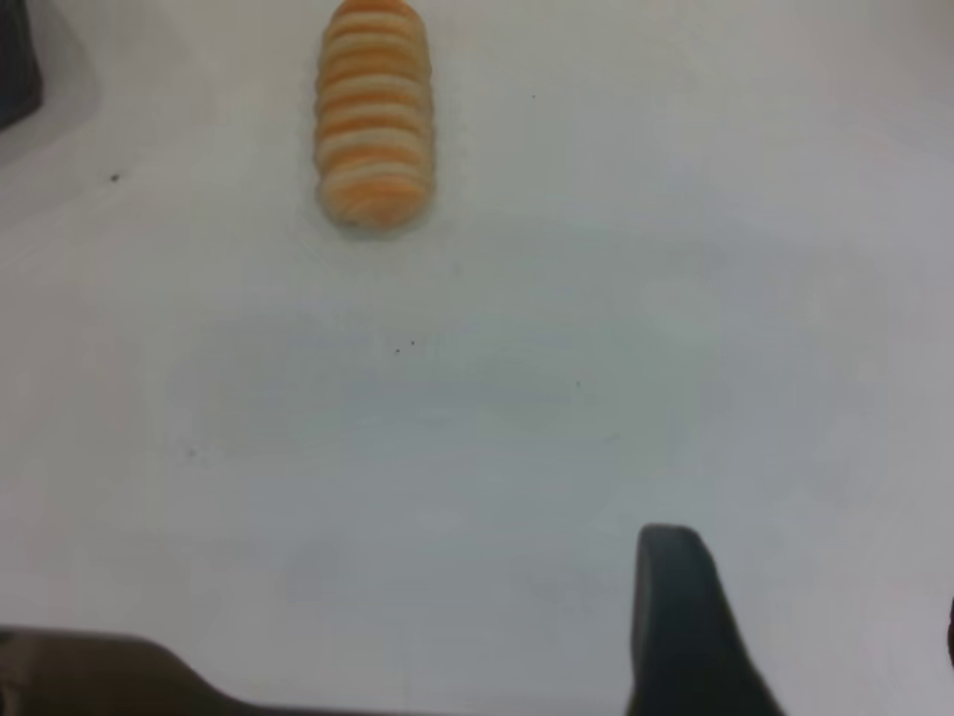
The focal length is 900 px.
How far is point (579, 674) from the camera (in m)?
0.401
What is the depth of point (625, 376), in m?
0.463
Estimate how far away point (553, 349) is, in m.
0.470
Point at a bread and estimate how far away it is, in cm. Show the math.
Pixel: (377, 112)
Endpoints: (316, 116), (434, 116)
Size in the image = 434 - 316 = 118 px
True size ≈ 6.4 cm
Distance = focal length × true size / size in the image = 900 × 6.4 / 118 = 48.8 cm
